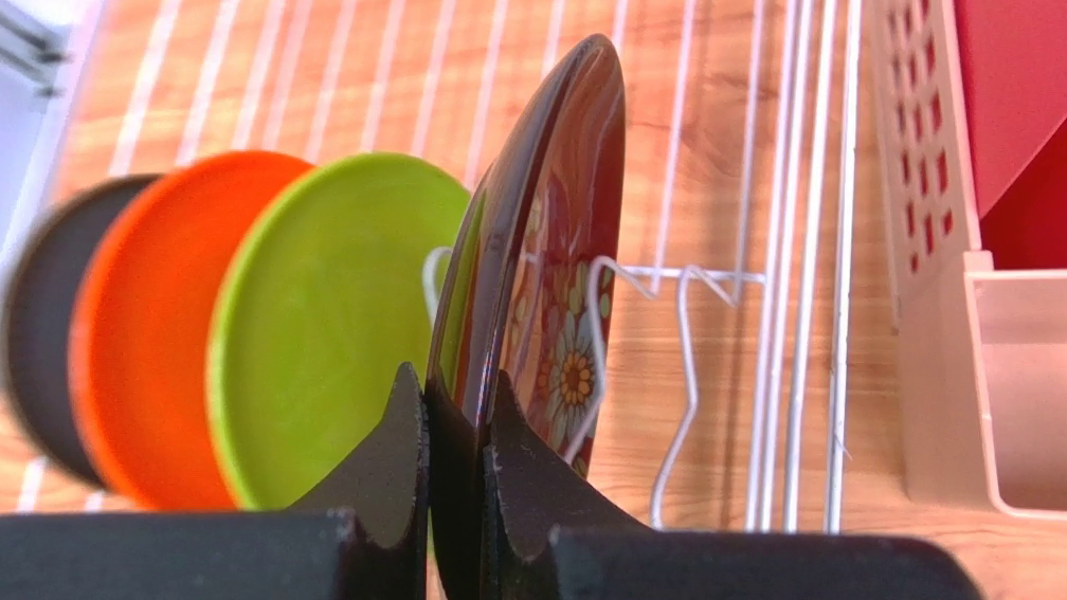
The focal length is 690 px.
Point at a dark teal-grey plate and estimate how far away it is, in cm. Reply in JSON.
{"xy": [35, 333], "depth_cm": 24.9}
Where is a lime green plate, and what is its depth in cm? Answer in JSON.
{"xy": [329, 328], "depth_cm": 22.5}
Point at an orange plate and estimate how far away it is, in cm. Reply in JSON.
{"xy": [148, 328], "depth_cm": 22.0}
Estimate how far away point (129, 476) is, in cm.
21.1
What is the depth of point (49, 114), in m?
0.54
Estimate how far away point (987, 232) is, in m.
0.19
